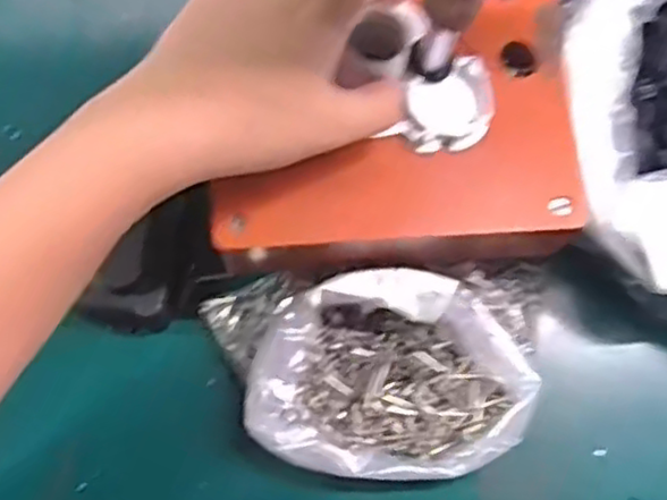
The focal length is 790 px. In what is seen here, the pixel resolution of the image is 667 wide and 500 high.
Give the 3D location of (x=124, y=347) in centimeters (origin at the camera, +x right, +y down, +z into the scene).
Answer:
(-9.9, 4.6, 37.0)

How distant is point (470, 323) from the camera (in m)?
0.344

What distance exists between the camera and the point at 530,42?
0.340m

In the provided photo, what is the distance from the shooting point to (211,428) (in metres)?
0.365

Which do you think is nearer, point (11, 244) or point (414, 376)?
point (11, 244)

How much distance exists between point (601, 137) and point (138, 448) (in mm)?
248

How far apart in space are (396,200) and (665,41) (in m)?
0.177

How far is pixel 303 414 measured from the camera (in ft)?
1.140

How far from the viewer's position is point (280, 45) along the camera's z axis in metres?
0.269

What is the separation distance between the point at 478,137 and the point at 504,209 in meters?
0.031

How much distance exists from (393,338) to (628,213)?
0.117 metres

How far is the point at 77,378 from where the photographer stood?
0.368m

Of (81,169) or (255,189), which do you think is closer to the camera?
(81,169)

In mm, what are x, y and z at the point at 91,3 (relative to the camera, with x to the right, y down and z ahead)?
(-129, -131, 420)

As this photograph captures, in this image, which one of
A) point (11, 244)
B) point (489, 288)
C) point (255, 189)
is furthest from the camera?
point (489, 288)

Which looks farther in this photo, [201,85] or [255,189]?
[255,189]

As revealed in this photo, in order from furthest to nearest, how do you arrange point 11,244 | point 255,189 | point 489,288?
point 489,288 > point 255,189 > point 11,244

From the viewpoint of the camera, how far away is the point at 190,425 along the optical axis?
1.197 ft

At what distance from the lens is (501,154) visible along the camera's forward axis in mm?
332

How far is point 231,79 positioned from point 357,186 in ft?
0.272

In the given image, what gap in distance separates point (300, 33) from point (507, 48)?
109 millimetres

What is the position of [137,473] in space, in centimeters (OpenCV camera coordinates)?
(-9.0, 10.3, 35.9)

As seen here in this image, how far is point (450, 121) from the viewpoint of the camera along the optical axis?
32.3 cm
